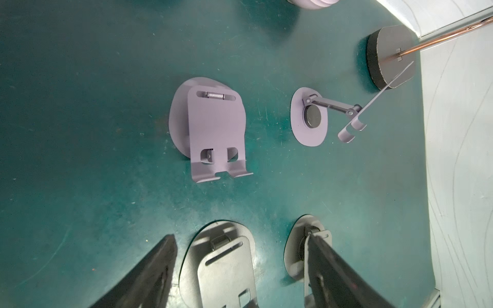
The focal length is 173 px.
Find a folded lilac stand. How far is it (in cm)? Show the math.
Position in the image: (214, 130)
Endpoints: (170, 134), (245, 123)
Size in the image = sqrt((245 - 170)^2 + (134 - 123)^2) = 76 px
True size ≈ 7.7 cm
Depth = focal length * true size / size in the image = 173 * 7.7 / 76 = 17.5 cm
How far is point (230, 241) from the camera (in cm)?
17.7
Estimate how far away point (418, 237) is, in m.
0.463
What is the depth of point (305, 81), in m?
0.260
